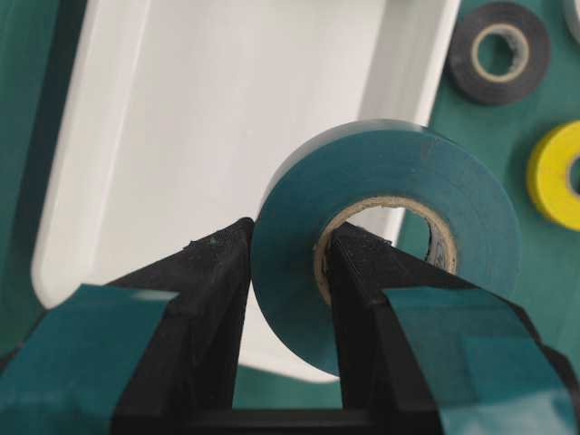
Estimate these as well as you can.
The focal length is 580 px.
<question>Are the camera and point [216, 167] separated by more than 300 mm? True or false?</question>
<answer>true</answer>
<question>how far point [80, 113] from point [216, 167]</question>
<answer>~97 mm</answer>
<question>Range to point [374, 134]?</question>
<answer>~136 mm</answer>
<question>From where this photo was taken, how far away is point [80, 113]?</question>
<answer>~369 mm</answer>
<question>Estimate the true distance between point [374, 134] and point [525, 177].</question>
<answer>~312 mm</answer>
<question>How far off is point [198, 172] from whoever took this picture?</question>
<answer>~410 mm</answer>
<question>Distance from camera to point [299, 59]: does it exceed 1000 mm? True or false?</question>
<answer>false</answer>
<question>Estimate the camera's range to point [200, 183].</question>
<answer>~411 mm</answer>
